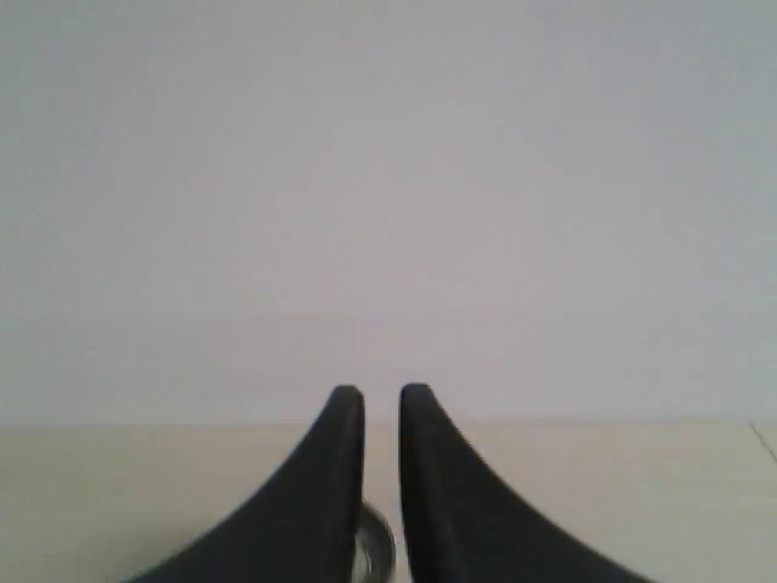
Prompt: The steel bowl at pixel (378, 553) is the target. How far do I shift sideways and vertically to align?
Response: 0.3 cm left, then 33.1 cm down

Prompt: Would the steel bowl at pixel (378, 553) remain out ahead of the end effector after it moves 50 cm forward? Reply YES or NO.
Response: NO

